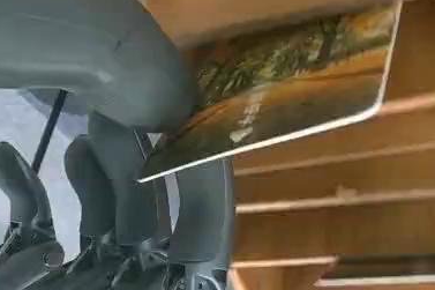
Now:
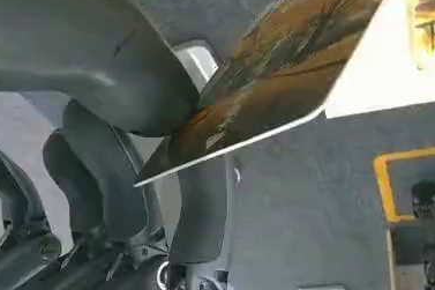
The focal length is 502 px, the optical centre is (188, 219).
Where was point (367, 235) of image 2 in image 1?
out of view
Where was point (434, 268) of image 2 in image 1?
out of view
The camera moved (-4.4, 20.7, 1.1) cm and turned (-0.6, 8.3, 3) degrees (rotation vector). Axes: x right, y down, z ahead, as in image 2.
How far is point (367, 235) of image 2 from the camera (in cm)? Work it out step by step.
In image 1: out of view, so can't triangulate
Estimated depth ≈ 274.5 cm
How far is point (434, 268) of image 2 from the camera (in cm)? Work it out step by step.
In image 1: out of view, so can't triangulate
Estimated depth ≈ 210.9 cm
